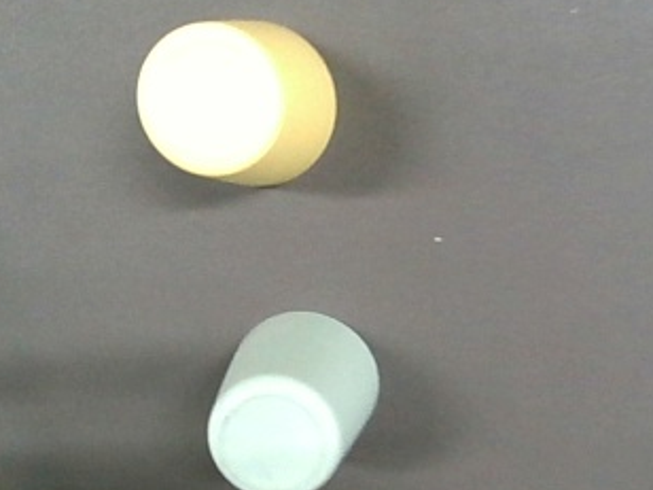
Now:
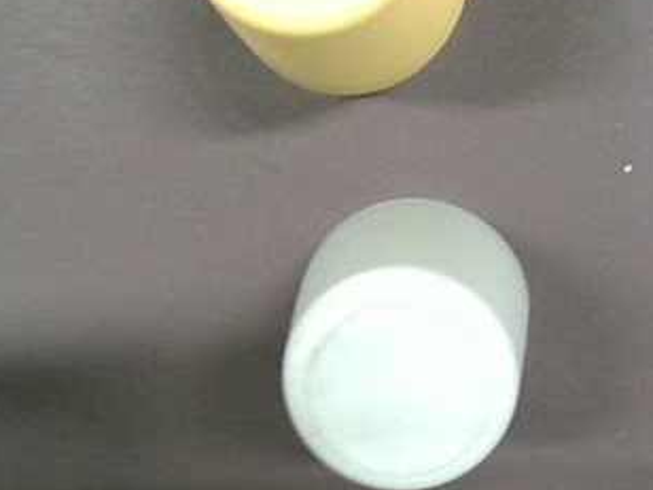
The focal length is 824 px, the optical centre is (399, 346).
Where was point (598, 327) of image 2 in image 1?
[426, 343]
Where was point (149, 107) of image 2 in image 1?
[127, 190]
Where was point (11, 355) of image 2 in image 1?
[30, 350]
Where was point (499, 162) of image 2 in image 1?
[357, 232]
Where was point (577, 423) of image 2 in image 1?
[413, 407]
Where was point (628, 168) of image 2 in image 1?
[443, 239]
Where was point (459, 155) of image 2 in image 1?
[331, 227]
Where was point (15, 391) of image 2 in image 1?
[32, 375]
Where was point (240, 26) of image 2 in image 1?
[176, 165]
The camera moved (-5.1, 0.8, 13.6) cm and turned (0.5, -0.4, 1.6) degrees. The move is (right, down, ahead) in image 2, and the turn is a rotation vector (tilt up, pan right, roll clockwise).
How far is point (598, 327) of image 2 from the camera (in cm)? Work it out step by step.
In image 1: (426, 343)
Lens distortion: small
Without the rotation = (426, 343) rotated by (-0.5, 0.4, -1.6) degrees = (432, 349)
Disparity in x = 432 − 598 = -166 px
Pixels from centre = 432 − 399 = 33 px
Depth = (focal length × move right − pixels from centre × move ahead) / disparity = (824 × (-5.1) − 33 × 13.6) / (-166) = (-4202.4 − 448.8) / (-166) = -4651.2 / (-166) = 28.0 cm
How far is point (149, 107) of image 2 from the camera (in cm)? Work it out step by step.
In image 1: (127, 190)
Lens distortion: small
Without the rotation = (127, 190) rotated by (-0.5, 0.4, -1.6) degrees = (130, 205)
Disparity in y = 205 − 107 = 98 px
Pixels from centre = 205 − 346 = -141 px
Depth = (focal length × move down − pixels from centre × move ahead) / disparity = (824 × 0.8 − (-141) × 13.6) / 98 = (659.2 − (-1917.6)) / 98 = 2576.8 / 98 = 26.3 cm
